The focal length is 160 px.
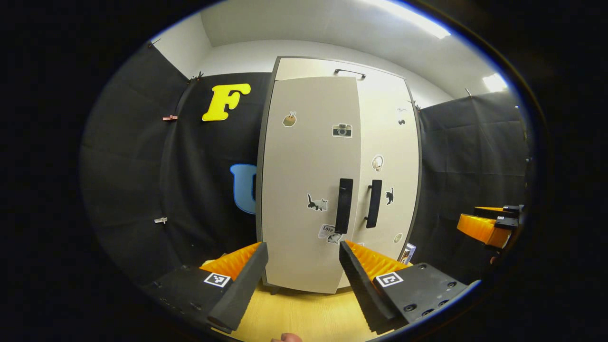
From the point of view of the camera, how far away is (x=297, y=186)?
0.374 metres

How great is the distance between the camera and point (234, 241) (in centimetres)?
81.0

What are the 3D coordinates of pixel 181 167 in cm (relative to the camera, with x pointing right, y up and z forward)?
(-74.4, 4.2, 70.2)

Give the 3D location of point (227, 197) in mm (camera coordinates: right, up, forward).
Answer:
(-458, -162, 820)

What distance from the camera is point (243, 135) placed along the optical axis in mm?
846

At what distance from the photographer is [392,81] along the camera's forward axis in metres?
0.407

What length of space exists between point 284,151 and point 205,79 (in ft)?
3.609

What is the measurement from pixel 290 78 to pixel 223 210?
84.9cm

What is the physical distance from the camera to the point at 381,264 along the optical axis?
0.276ft

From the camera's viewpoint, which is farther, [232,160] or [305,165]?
[232,160]

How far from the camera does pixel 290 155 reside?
379 millimetres

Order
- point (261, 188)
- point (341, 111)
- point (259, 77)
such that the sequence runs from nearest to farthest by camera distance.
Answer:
point (341, 111) < point (261, 188) < point (259, 77)

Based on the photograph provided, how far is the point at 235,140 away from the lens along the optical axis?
2.729 feet

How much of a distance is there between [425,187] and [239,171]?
41.65 inches

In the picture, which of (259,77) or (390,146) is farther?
(259,77)

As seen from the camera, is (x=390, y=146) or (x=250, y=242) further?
(x=250, y=242)

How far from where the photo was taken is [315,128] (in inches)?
14.11

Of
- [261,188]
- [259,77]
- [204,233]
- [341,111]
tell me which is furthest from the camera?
[259,77]

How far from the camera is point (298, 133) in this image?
1.223 feet

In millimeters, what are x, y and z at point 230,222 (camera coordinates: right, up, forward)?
(-453, -339, 814)

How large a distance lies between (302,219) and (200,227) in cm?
79.7

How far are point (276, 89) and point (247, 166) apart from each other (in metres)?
0.574

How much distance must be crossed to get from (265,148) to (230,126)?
602mm
